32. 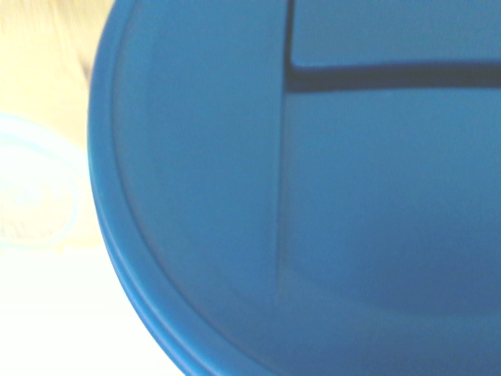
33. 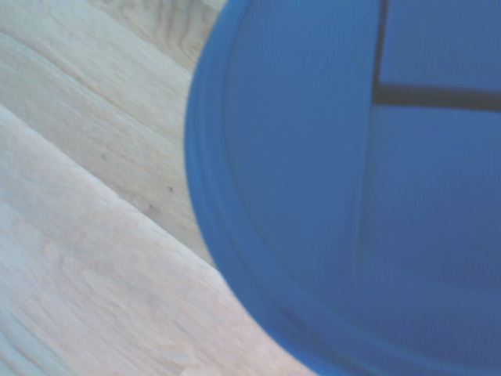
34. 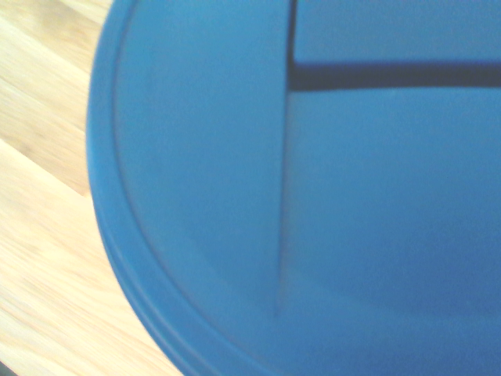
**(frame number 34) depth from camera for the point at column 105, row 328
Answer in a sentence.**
The depth is 16.3 inches.

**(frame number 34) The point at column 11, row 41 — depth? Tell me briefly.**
Around 19.4 inches.

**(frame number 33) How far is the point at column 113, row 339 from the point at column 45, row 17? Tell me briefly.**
Approximately 9.6 inches.

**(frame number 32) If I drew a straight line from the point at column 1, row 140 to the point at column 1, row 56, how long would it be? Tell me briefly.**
Around 2.1 inches, point to point.

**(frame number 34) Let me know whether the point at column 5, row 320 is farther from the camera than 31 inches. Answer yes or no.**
no

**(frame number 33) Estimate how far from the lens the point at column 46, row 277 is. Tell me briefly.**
Close to 12.4 inches.

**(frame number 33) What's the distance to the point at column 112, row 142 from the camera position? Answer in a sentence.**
Its depth is about 13.2 inches.

